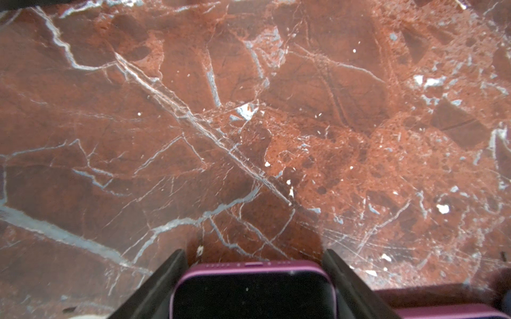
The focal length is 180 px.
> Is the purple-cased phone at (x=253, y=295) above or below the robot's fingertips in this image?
below
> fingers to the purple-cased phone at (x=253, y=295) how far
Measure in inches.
0.8
